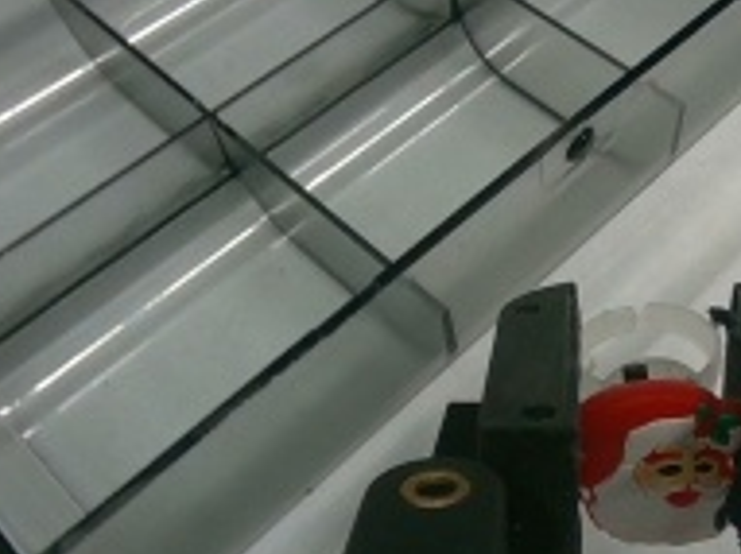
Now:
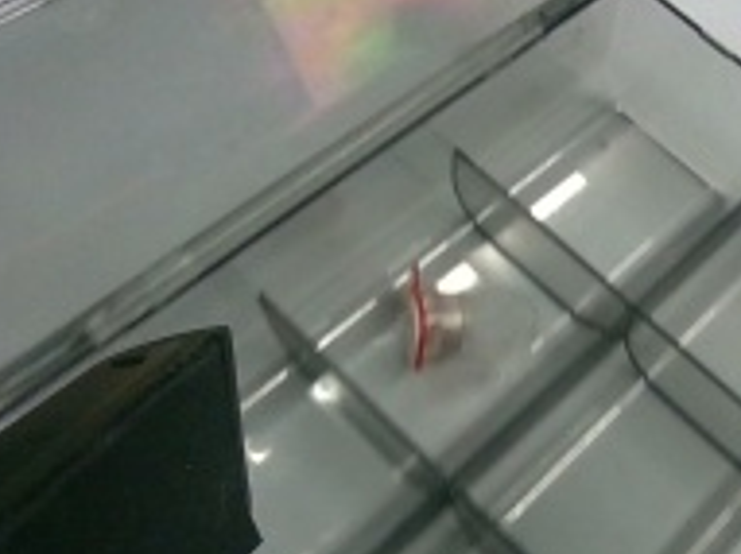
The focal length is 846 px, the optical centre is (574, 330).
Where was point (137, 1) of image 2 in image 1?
out of view
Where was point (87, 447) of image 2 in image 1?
on the gripper
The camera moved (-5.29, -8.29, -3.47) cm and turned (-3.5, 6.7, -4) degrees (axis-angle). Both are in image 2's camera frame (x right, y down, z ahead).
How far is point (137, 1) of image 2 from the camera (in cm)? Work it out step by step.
Same point in image 1: out of view, so can't triangulate
Depth by eye ≈ 24.0 cm
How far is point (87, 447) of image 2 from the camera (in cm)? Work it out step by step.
Same point in image 1: it moves with the camera, so can't triangulate
Depth by eye ≈ 6.5 cm
